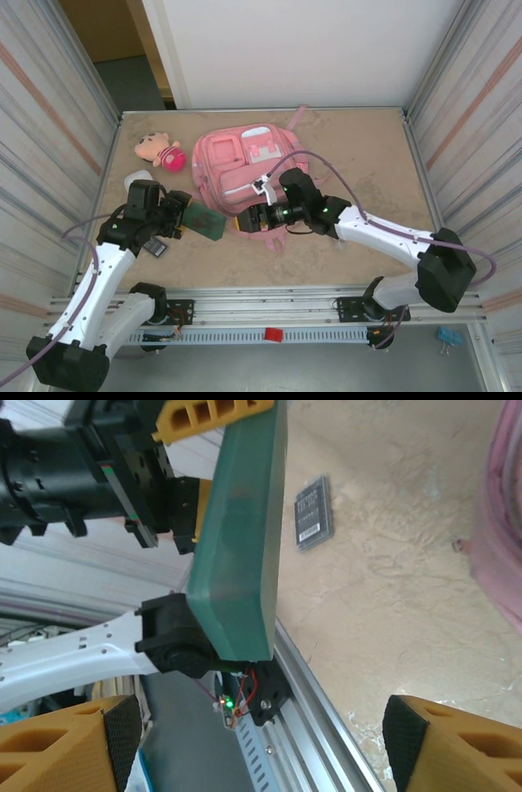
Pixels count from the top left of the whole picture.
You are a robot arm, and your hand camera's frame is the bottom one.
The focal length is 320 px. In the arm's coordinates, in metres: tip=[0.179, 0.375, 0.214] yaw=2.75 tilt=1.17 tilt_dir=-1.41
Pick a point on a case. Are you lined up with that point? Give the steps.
Case: pixel (241, 538)
Spot straight below the gripper: (504, 727)
Gap right in the image ≈ -0.010 m
Gap up in the image ≈ 0.063 m
Image right, in the arm's axes = (cos(yaw), sin(yaw)) = (cos(2.75), sin(2.75)) = (-0.924, 0.382)
Image up, in the arm's axes = (-sin(yaw), cos(yaw)) = (-0.382, -0.924)
Move = gap right · image right + gap up · image up = -0.010 · (-0.924, 0.382) + 0.063 · (-0.382, -0.924) = (-0.015, -0.062) m
New position = tip + move = (0.179, 0.375) + (-0.015, -0.062) = (0.164, 0.313) m
Distance to move = √((-0.015)² + (-0.062)²) = 0.064 m
Lined up (within 0.02 m)? 0.064 ≥ 0.02, so no
